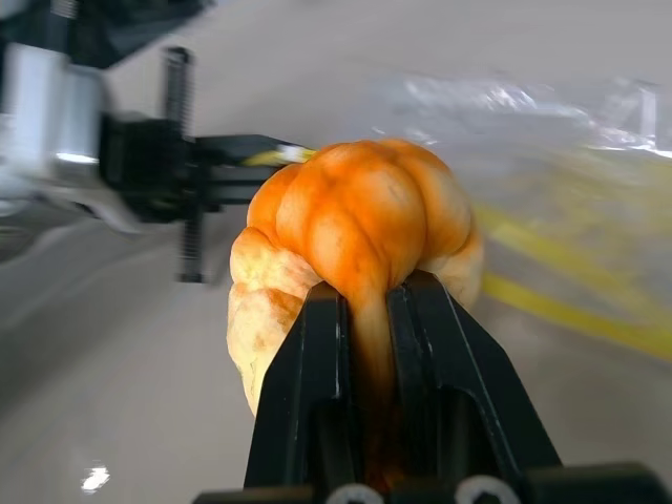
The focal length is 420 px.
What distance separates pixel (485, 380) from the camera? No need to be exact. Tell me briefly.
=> Maybe 6 cm.
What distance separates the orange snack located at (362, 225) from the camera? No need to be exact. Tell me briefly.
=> Maybe 8 cm.
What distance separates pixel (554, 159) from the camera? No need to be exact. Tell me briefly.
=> Maybe 22 cm.
